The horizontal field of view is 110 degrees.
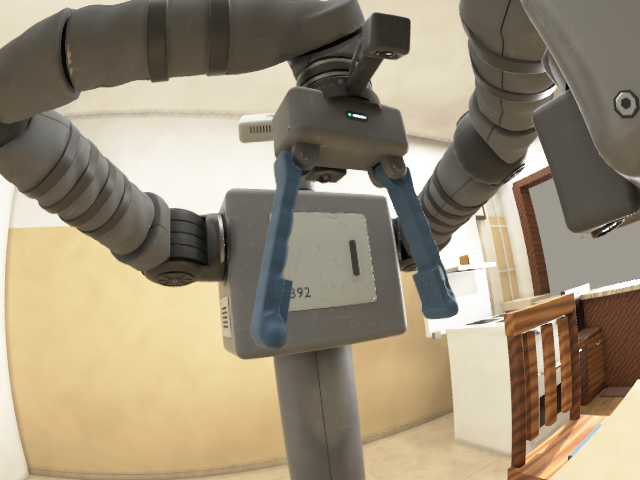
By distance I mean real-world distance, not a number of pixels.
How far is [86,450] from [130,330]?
3.110ft

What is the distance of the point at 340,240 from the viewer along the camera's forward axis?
0.569m

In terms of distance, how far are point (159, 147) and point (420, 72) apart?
2034mm

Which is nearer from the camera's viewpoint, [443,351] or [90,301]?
[90,301]

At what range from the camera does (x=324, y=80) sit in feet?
0.744

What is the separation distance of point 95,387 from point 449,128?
374.3 centimetres

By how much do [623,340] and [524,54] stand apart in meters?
2.988

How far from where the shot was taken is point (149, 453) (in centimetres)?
169.2

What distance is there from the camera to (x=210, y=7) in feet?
0.661

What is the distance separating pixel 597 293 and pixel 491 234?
135.5cm

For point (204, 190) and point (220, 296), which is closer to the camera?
point (220, 296)

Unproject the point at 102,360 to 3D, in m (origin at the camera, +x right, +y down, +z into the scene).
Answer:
(-1.414, 0.783, 1.749)

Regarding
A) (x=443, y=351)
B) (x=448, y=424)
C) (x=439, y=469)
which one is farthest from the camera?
(x=443, y=351)

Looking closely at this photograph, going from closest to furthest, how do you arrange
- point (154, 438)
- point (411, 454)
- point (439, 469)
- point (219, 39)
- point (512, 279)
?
point (219, 39) → point (439, 469) → point (154, 438) → point (411, 454) → point (512, 279)

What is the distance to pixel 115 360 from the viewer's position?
5.852ft

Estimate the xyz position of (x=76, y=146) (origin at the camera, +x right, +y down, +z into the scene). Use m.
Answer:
(-0.251, -0.096, 0.270)

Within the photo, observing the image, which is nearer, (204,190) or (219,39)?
(219,39)

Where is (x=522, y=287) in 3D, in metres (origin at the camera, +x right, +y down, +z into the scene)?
(2.244, 0.526, 3.200)

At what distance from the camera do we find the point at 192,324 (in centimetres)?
203.9

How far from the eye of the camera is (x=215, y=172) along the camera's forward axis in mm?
2348

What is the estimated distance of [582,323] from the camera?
2.155 metres

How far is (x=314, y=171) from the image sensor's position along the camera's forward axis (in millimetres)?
261

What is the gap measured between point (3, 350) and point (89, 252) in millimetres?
980
